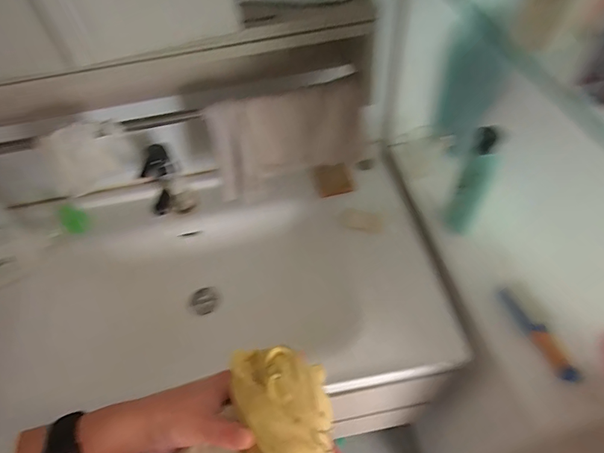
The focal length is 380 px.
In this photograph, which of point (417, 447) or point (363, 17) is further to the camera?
point (417, 447)

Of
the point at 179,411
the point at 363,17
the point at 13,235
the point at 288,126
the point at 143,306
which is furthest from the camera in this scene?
the point at 143,306

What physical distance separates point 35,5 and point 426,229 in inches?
27.20

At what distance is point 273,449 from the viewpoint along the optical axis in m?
0.290

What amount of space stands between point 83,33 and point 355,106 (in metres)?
0.444

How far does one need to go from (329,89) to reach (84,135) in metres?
0.384

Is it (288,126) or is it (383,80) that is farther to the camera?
(383,80)

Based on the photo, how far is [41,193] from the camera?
83.0 centimetres

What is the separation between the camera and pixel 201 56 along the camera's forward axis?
0.509 metres

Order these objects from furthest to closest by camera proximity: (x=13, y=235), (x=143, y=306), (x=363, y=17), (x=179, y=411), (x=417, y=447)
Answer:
(x=417, y=447) → (x=143, y=306) → (x=13, y=235) → (x=363, y=17) → (x=179, y=411)

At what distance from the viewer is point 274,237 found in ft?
2.718

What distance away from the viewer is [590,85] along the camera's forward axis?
0.343 meters

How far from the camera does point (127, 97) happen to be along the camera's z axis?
664mm

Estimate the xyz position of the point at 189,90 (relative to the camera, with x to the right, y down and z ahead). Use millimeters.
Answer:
(-196, -238, 671)

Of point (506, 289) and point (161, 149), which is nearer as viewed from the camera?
point (506, 289)

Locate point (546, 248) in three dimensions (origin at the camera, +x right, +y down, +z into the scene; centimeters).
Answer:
(39.8, 3.6, 62.3)

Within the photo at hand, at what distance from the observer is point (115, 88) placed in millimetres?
650

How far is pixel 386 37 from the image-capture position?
685 mm

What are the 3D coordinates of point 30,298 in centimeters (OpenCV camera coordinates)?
(-52.2, 13.8, 73.7)

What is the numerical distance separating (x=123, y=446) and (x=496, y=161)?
23.09 inches

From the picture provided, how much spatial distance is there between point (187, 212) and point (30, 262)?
0.987 ft

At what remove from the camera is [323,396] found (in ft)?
1.055

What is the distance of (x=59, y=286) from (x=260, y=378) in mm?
630
